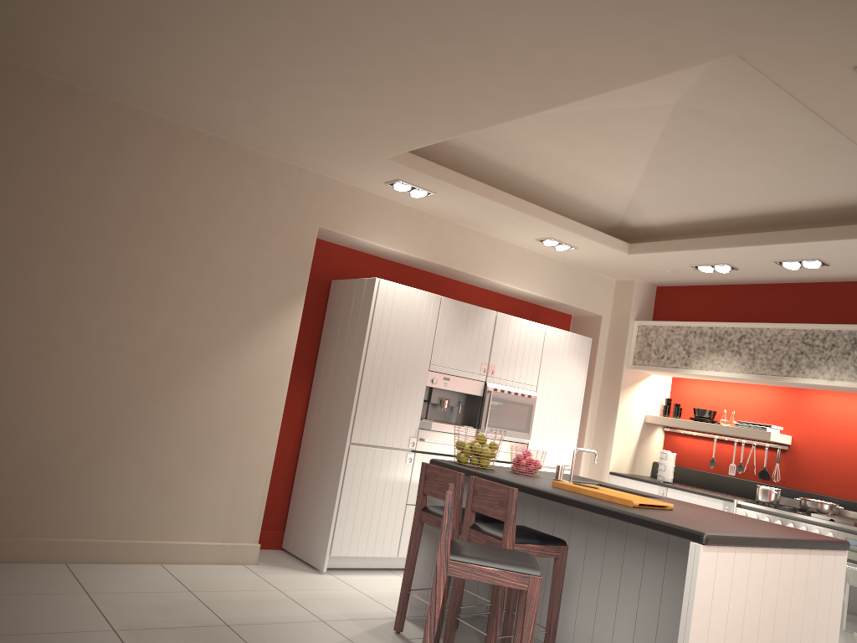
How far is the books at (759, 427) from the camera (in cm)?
698.9
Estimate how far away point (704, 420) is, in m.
7.492
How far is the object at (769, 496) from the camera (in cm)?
634.7
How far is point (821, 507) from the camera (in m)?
6.260
